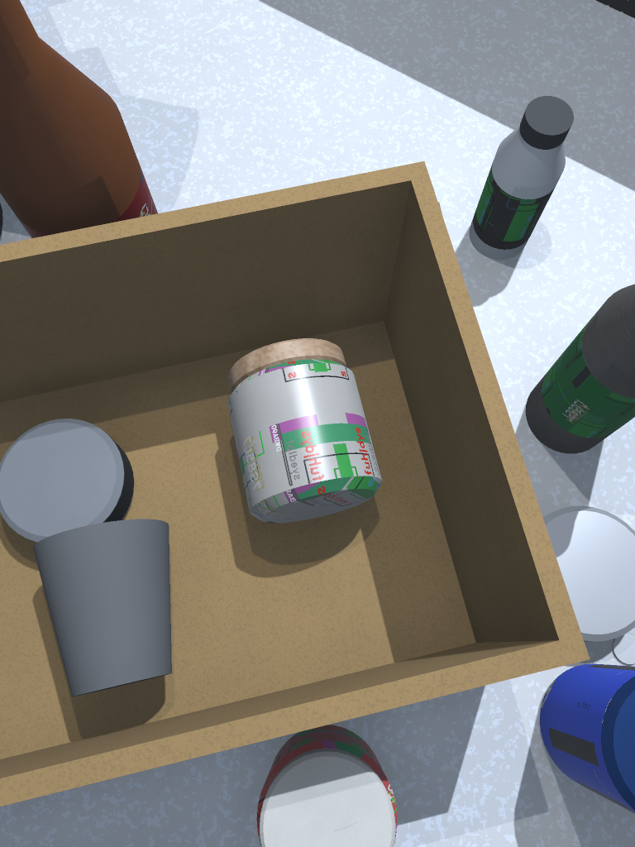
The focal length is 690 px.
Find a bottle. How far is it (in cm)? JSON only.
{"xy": [522, 179], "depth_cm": 45.8}
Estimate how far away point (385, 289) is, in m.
0.479
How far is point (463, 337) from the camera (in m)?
0.341
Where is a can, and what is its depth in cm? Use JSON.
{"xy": [64, 479], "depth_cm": 45.5}
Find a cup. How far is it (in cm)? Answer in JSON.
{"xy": [109, 601], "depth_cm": 39.2}
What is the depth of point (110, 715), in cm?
44.3
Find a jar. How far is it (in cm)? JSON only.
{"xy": [300, 432], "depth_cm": 41.0}
